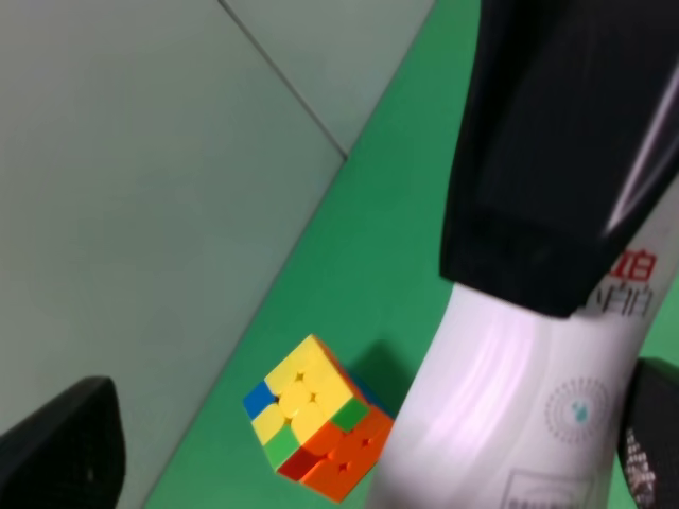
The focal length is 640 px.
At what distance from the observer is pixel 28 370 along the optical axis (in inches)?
15.61

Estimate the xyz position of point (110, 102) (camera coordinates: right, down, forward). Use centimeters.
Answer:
(-13.4, -8.7, 38.1)

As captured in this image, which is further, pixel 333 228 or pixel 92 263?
pixel 333 228

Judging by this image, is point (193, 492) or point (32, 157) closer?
point (32, 157)

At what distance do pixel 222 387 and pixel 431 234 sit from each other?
0.191 m

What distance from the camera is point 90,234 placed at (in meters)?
0.397

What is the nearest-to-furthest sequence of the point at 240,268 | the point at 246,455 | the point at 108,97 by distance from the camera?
the point at 108,97 → the point at 246,455 → the point at 240,268

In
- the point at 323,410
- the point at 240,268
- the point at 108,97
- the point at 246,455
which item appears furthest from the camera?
the point at 240,268

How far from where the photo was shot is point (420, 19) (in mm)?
581

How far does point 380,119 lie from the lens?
55.2 centimetres

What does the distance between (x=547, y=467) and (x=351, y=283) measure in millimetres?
364

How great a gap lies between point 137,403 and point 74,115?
20.3 centimetres

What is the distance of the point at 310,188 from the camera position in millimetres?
518

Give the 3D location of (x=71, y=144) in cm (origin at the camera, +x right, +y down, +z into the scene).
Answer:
(-15.3, -6.1, 37.3)

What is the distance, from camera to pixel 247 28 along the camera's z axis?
43.1 centimetres

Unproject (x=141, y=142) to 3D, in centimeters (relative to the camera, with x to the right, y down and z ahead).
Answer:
(-12.2, -6.7, 40.1)

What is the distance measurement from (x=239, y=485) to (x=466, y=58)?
372 millimetres

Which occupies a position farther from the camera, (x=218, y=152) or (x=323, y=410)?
(x=218, y=152)

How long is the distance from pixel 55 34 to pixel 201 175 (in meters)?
0.124

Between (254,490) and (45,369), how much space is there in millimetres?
150

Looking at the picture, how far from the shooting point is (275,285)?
50.9 cm

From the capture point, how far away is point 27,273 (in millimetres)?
379

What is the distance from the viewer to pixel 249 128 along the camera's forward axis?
0.455 m
